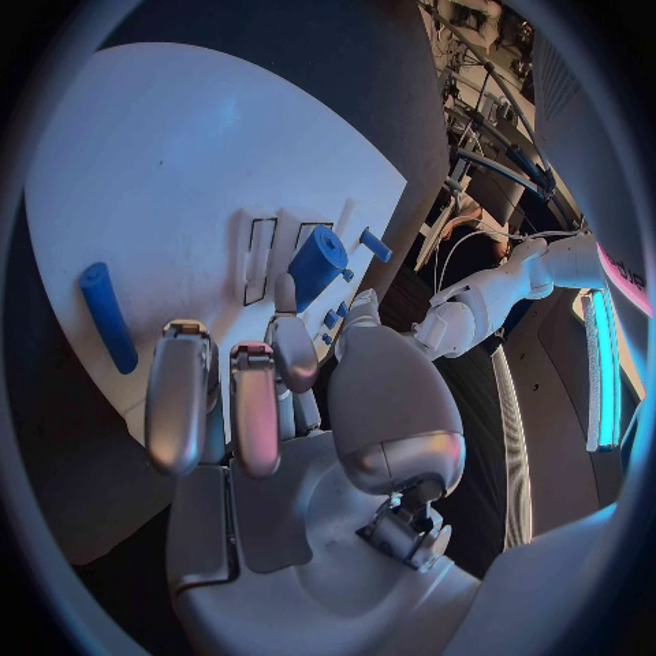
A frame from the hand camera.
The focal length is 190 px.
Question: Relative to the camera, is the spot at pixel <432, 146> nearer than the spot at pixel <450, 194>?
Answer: Yes.

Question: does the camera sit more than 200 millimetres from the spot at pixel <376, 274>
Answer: Yes.

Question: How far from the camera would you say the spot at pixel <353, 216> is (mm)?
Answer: 191

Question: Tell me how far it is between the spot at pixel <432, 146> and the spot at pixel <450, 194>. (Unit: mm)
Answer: 1376

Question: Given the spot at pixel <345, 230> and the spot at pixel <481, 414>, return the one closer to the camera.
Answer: spot at pixel <345, 230>

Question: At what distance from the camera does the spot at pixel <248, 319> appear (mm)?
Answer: 156

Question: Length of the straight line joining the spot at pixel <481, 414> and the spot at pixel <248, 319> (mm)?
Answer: 2163

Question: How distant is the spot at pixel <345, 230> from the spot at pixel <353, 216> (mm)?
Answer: 16

